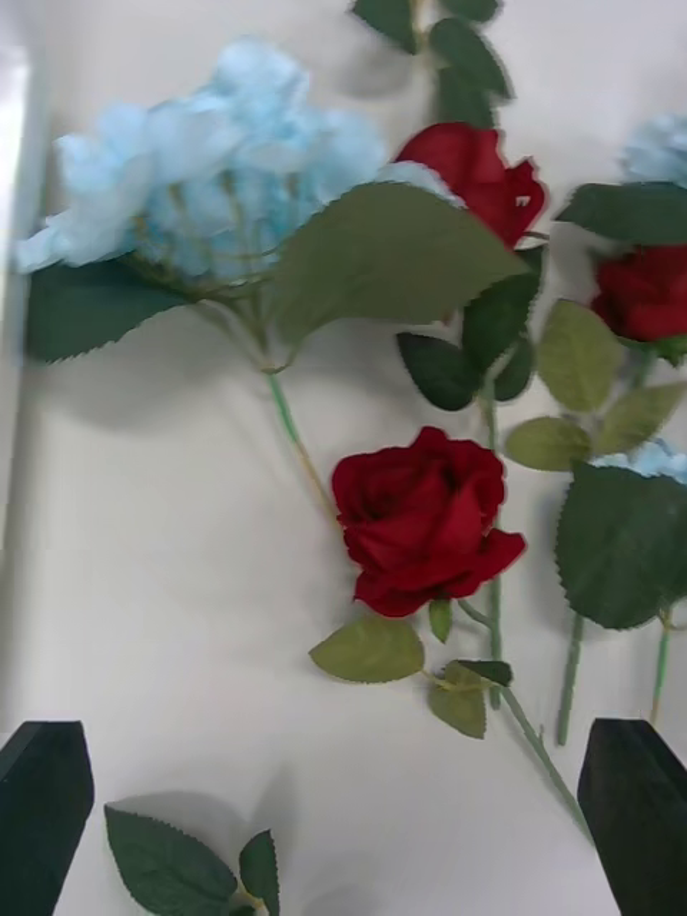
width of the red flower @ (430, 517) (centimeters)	7.9
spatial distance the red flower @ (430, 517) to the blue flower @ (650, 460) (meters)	0.140
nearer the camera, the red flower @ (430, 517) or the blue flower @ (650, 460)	red flower
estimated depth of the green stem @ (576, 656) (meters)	0.348
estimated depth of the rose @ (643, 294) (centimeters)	30.1
